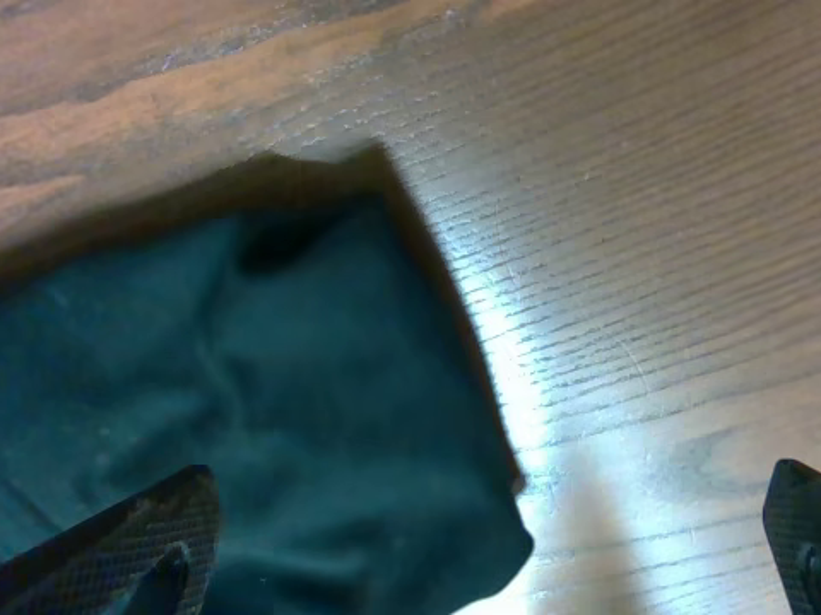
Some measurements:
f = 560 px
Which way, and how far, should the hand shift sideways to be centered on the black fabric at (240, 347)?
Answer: 0.088 metres to the left
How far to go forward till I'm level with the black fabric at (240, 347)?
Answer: 0.099 metres
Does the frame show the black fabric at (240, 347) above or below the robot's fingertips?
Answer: above
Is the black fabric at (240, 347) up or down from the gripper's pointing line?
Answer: down
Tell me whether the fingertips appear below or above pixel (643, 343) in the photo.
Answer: below
